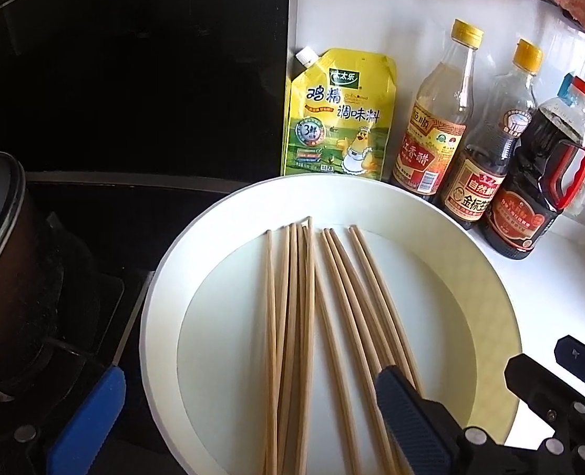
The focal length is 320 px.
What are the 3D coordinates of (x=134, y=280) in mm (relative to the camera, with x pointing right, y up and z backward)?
(-156, -40, -290)

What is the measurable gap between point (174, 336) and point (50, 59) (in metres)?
0.354

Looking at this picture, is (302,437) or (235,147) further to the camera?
(235,147)

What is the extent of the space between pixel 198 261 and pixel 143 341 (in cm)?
9.7

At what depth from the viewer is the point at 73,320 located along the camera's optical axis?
0.208m

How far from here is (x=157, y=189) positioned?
0.384m

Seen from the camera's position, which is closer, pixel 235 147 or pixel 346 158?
pixel 235 147

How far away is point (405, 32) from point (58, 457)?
430mm

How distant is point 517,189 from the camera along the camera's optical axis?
324 mm

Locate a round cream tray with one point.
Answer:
(163, 325)

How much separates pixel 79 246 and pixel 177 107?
180mm

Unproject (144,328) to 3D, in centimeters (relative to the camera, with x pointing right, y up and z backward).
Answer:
(-9.2, -5.6, -18.0)

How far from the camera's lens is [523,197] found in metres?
0.319

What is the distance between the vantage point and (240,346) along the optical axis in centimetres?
23.9

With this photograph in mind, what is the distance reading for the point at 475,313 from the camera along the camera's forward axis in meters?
0.265

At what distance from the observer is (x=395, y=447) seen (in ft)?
0.639

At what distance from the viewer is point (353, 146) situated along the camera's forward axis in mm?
385

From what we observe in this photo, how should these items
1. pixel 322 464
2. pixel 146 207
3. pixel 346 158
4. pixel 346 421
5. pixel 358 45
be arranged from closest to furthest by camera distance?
pixel 322 464 → pixel 346 421 → pixel 358 45 → pixel 146 207 → pixel 346 158
